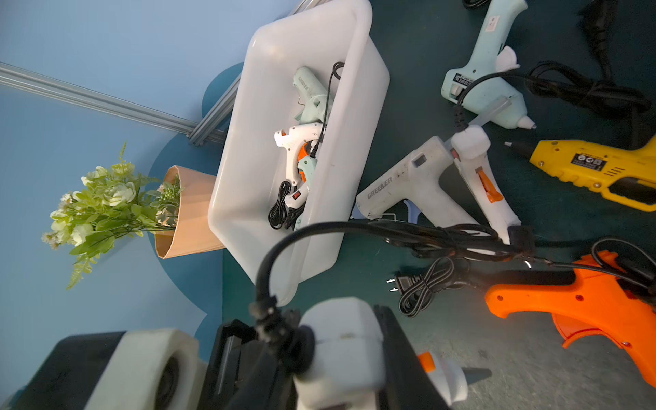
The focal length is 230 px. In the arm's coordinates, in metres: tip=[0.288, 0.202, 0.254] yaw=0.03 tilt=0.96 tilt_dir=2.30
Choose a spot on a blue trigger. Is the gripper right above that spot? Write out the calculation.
Blue trigger: at (413, 211)
Where the gripper would land: (470, 276)
Error right in the picture ≈ -0.054 m
Error up in the picture ≈ 0.075 m
Picture right, in the arm's axes = (cos(yaw), sin(yaw)) = (cos(0.03), sin(0.03)) = (1.000, 0.030)
Picture up, in the arm's axes = (-sin(yaw), cos(yaw)) = (-0.030, 1.000)
Move = error right × picture right + error up × picture up = -0.054 × (1.000, 0.030) + 0.075 × (-0.030, 1.000) = (-0.056, 0.073) m
Goal = tip + move = (0.288, 0.202) + (-0.056, 0.073) = (0.232, 0.275) m
Distance to move = √((-0.056)² + 0.073²) = 0.092 m
Lined up (within 0.02 m)? 0.092 ≥ 0.02, so no
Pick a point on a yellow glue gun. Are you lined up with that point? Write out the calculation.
Yellow glue gun: at (584, 157)
Where the gripper would land: (470, 276)
Error right in the picture ≈ 0.105 m
Error up in the picture ≈ 0.104 m
Picture right, in the arm's axes = (cos(yaw), sin(yaw)) = (cos(0.03), sin(0.03)) = (1.000, 0.030)
Picture up, in the arm's axes = (-sin(yaw), cos(yaw)) = (-0.030, 1.000)
Move = error right × picture right + error up × picture up = 0.105 × (1.000, 0.030) + 0.104 × (-0.030, 1.000) = (0.102, 0.107) m
Goal = tip + move = (0.288, 0.202) + (0.102, 0.107) = (0.390, 0.309) m
Distance to move = √(0.102² + 0.107²) = 0.148 m
Lined up (within 0.02 m)? 0.148 ≥ 0.02, so no
